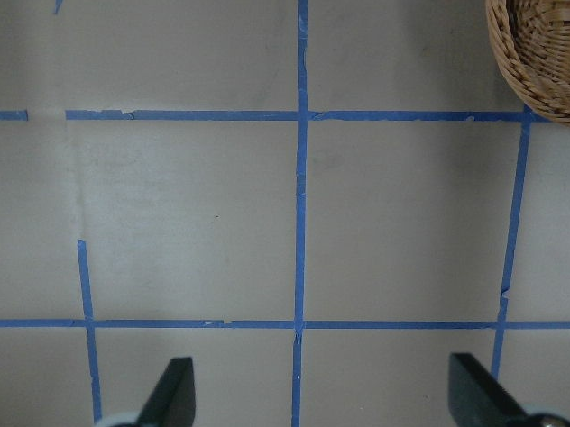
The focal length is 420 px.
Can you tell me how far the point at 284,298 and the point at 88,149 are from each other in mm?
270

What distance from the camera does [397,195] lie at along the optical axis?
457 mm

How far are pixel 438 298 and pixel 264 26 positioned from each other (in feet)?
1.161

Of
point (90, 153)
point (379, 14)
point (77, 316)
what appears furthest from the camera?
point (77, 316)

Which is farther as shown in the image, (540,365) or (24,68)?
(540,365)

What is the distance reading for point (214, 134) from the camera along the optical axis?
1.460ft

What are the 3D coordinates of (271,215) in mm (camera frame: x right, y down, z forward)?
(-15, 3, 464)

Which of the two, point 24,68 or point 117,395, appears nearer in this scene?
point 24,68

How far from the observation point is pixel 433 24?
42.0 centimetres

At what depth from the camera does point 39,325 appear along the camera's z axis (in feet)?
1.625

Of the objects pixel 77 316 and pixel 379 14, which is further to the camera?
pixel 77 316

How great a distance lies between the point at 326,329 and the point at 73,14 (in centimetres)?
43.2

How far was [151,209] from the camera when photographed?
0.463 metres

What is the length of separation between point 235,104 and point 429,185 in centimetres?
22.5

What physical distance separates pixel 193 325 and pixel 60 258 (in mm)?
168

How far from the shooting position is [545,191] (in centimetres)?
45.5

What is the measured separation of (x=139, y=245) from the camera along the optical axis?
1.549 ft

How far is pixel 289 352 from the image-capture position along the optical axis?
1.639ft

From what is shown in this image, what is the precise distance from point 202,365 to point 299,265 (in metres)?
0.172

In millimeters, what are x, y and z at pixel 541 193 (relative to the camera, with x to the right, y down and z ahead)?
(280, -22, 456)

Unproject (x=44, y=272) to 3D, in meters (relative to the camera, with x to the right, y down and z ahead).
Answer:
(-0.275, 0.068, 0.481)

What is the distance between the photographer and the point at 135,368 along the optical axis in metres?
0.506

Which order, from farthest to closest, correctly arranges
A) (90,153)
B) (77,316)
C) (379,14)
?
(77,316) → (90,153) → (379,14)
